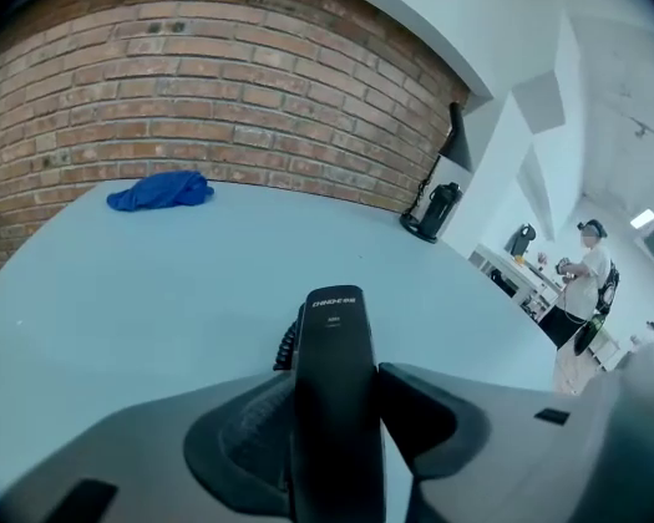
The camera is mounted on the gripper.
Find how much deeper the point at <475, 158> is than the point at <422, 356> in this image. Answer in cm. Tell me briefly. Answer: Just about 40.1 centimeters.
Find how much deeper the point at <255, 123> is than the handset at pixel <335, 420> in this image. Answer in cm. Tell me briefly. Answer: Just about 38.6 centimeters.
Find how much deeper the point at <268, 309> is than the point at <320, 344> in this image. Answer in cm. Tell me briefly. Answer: Just about 10.0 centimeters.
